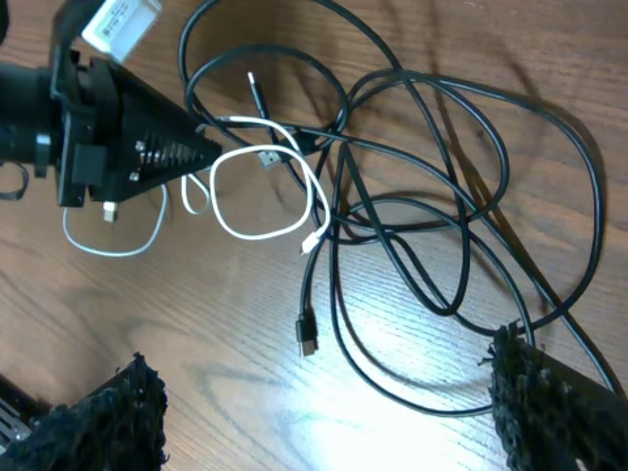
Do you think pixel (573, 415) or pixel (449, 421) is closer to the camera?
Pixel (573, 415)
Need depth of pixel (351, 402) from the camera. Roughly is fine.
35 cm
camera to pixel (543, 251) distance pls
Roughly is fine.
28 cm
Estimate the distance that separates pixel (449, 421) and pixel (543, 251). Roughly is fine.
14 cm
